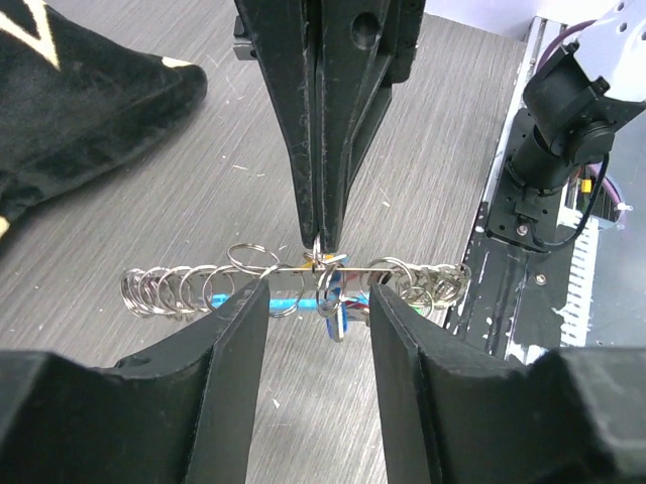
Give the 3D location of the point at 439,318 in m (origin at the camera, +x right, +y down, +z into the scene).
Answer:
(0.113, 0.072, 0.383)

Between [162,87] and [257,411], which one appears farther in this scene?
[162,87]

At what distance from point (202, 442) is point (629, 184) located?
1.844 feet

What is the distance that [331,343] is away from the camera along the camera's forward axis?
0.37 metres

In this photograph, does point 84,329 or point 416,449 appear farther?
point 84,329

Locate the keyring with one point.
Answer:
(182, 287)

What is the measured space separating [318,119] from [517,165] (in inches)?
14.99

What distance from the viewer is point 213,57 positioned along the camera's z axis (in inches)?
21.09

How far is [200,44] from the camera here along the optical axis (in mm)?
546

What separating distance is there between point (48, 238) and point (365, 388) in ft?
1.15

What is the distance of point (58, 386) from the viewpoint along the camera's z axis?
0.04 meters

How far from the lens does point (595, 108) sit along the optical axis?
320 mm

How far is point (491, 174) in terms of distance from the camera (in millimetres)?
464

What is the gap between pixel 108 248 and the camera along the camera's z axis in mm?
401

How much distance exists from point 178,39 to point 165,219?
0.29 m

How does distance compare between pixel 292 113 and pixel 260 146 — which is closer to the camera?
pixel 292 113

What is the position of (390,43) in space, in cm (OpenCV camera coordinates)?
(2.5, -7.4, 14.6)

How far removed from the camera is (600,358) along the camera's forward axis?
35 mm
